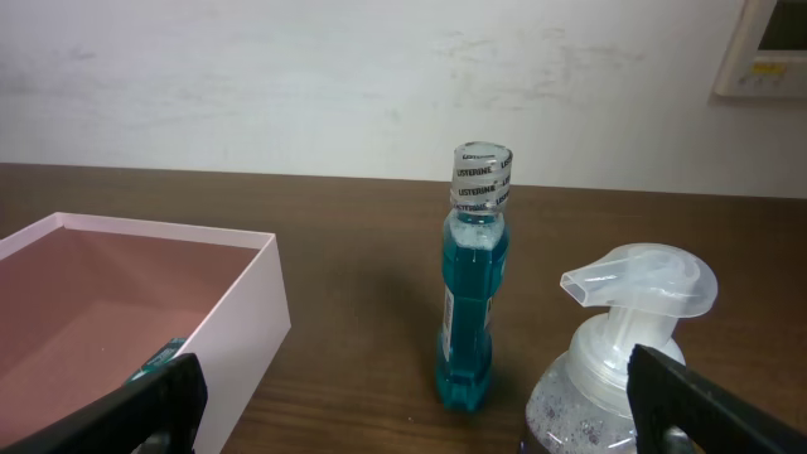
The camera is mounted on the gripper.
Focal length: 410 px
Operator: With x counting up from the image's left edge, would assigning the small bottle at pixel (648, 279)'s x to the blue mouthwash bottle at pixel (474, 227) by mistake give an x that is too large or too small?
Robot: too large
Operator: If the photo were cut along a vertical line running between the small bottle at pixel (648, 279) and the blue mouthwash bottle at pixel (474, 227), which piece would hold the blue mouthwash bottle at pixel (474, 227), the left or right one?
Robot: left
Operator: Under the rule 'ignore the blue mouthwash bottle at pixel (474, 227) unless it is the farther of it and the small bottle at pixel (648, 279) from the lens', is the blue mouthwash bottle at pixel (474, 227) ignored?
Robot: no
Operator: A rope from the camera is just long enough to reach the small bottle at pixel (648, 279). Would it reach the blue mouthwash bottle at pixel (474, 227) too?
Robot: no
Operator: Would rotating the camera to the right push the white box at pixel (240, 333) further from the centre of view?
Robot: yes
